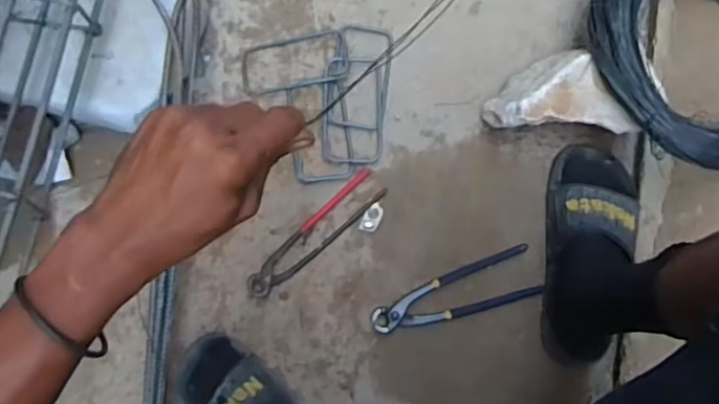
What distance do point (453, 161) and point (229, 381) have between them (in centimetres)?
38.7

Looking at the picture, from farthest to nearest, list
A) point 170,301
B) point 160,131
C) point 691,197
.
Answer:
point 691,197 → point 170,301 → point 160,131

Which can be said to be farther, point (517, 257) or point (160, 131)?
point (517, 257)

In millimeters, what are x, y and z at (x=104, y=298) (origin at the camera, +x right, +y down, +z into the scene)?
(-134, 51, 314)

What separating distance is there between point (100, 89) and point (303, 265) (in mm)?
326

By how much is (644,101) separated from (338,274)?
0.411 m

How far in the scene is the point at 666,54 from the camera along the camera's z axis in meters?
0.796

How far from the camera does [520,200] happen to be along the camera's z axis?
76.6 cm

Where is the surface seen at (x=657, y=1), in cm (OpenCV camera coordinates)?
(40.0, -27.0, 80.5)

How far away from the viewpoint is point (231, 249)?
0.765 metres

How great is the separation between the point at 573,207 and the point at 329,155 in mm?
310

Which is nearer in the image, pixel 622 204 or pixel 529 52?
pixel 622 204

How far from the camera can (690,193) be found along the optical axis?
763 mm

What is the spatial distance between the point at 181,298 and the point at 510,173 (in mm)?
448

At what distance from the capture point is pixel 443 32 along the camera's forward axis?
80.1cm

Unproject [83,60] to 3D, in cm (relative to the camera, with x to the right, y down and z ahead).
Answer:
(-32.7, -16.8, 70.8)

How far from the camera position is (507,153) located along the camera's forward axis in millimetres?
781

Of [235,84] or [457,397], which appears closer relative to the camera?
[457,397]

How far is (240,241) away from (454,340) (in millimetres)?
296

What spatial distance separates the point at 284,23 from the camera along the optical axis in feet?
2.704

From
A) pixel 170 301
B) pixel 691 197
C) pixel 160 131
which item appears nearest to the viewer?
pixel 160 131

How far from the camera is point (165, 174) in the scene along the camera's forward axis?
31.9cm

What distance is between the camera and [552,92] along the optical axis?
2.311 ft
